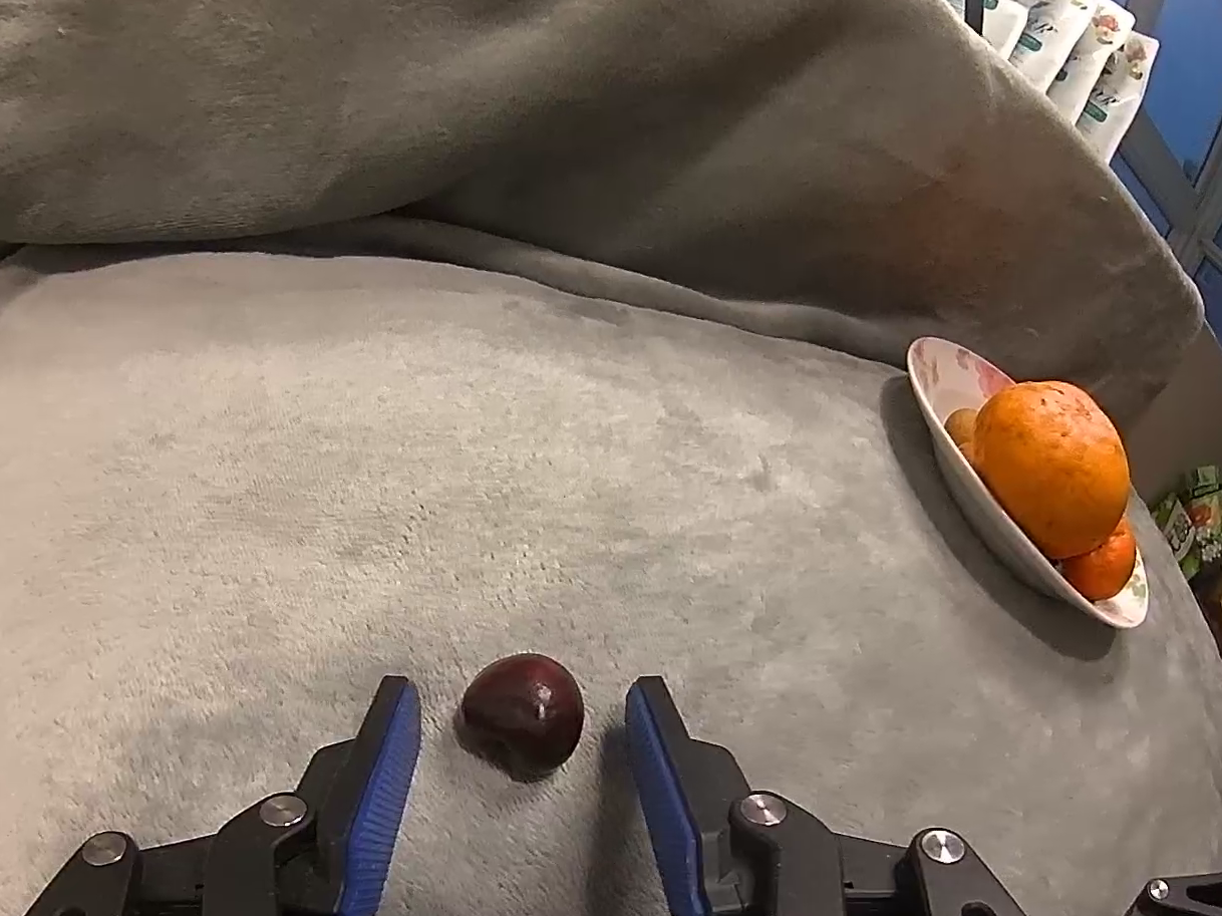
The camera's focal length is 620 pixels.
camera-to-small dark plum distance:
10.9 cm.
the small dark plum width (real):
2.3 cm.
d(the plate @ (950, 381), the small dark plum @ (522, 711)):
28.6 cm.
